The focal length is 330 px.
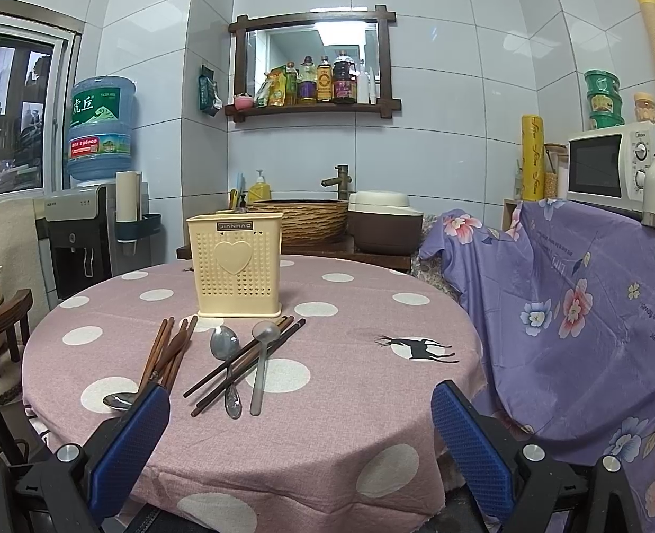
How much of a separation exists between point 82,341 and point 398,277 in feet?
2.108

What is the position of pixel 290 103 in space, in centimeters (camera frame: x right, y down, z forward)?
(-14.5, -69.9, 126.8)

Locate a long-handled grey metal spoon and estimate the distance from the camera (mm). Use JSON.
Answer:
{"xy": [260, 368], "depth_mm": 333}

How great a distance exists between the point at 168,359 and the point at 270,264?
205 millimetres

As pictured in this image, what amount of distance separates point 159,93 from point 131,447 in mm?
1303

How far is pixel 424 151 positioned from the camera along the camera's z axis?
1.321 m

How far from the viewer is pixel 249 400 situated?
29.0 cm

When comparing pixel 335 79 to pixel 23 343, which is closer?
pixel 23 343

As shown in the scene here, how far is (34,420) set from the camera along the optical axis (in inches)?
8.31

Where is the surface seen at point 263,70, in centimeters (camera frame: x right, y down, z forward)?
(-27.7, -93.2, 132.0)

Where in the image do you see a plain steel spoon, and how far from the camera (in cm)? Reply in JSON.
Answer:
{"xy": [224, 341], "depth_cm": 37.1}

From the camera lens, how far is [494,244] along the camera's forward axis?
90.8 cm

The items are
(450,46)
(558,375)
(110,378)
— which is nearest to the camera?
(110,378)

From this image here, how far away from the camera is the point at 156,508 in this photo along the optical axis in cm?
21.1

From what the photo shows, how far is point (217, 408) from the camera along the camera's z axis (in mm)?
273

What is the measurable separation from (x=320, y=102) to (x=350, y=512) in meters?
1.366

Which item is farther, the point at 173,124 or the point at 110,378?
the point at 173,124

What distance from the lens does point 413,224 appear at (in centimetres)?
93.7

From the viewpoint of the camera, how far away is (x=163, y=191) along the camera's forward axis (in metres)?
1.087
